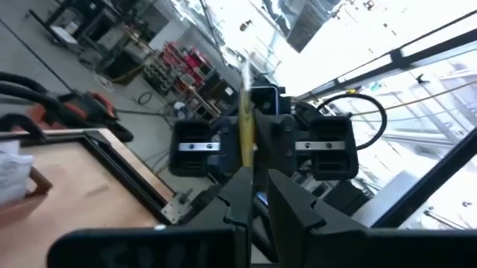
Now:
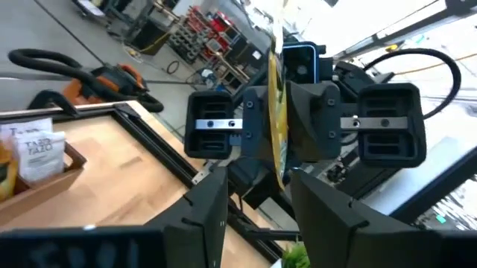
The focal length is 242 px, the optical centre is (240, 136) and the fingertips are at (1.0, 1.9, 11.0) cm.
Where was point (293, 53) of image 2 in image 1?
[259, 92]
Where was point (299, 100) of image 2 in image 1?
[263, 127]
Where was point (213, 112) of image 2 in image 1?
[193, 138]
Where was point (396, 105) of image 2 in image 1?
[337, 133]
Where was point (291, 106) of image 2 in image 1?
[257, 131]
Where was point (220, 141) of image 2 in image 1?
[199, 161]
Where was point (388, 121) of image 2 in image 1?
[331, 144]
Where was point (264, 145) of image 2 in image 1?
[237, 163]
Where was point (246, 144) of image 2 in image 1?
[222, 163]
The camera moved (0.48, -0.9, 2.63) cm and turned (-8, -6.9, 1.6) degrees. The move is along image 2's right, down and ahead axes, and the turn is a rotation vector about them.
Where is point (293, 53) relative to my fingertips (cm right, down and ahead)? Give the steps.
Match in image 1: (259, 92)
Lens distortion: small
With the camera's turn undone = (259, 92) rotated by (8, 6.9, -1.6) degrees = (288, 54)
Shift in x = 288 - 293 = -5 px, too small to triangulate
Depth by eye ≈ 22.2 cm
Right of the camera = (x - centre x) * depth / focal length = (293 - 240) * 22.2 / 242 = 4.9 cm
Down from the camera = (y - centre y) * depth / focal length = (53 - 136) * 22.2 / 242 = -7.6 cm
From the fingertips = (right, down, depth) - fingertips = (4.9, -7.6, 22.2) - (1.0, 1.9, 11.0) = (3.9, -9.5, 11.2) cm
If I closed now, would that point be between the fingertips? no
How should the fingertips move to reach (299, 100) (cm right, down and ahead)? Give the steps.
Match in image 1: (263, 127)
Lens distortion: small
With the camera's turn undone = (263, 127) rotated by (8, 6.9, -1.6) degrees = (293, 91)
Shift in y = 91 - 100 = -9 px, too small to triangulate
Depth by eye ≈ 13.8 cm
Right of the camera = (x - centre x) * depth / focal length = (299 - 240) * 13.8 / 242 = 3.4 cm
Down from the camera = (y - centre y) * depth / focal length = (100 - 136) * 13.8 / 242 = -2.1 cm
From the fingertips = (right, down, depth) - fingertips = (3.4, -2.1, 13.8) - (1.0, 1.9, 11.0) = (2.4, -4.0, 2.8) cm
If I closed now, would that point be between the fingertips? no
